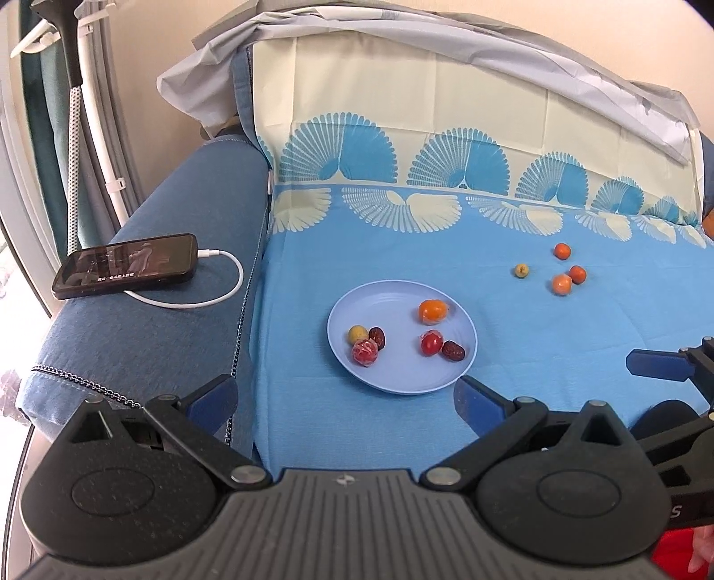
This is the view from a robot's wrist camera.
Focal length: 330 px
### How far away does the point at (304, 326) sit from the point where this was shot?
45.3 cm.

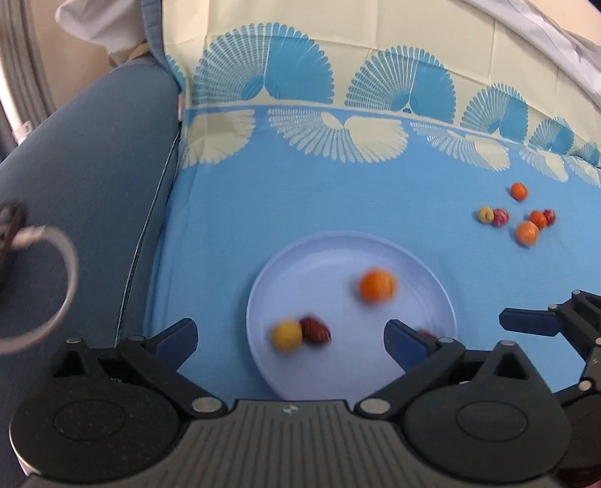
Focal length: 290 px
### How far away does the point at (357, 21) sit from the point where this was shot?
41.3 cm.

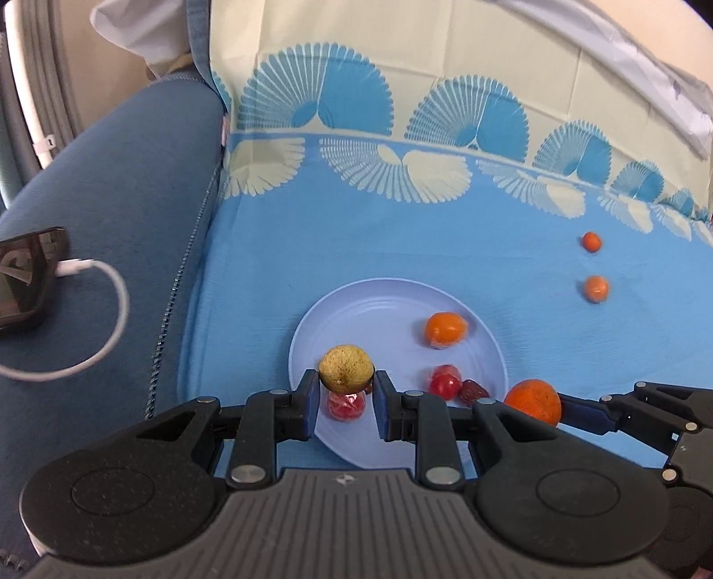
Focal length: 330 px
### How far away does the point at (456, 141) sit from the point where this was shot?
55.8 cm.

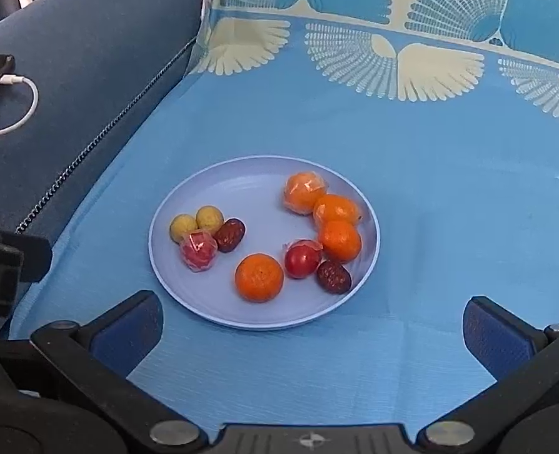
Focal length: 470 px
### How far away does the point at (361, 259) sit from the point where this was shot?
39.2 cm.

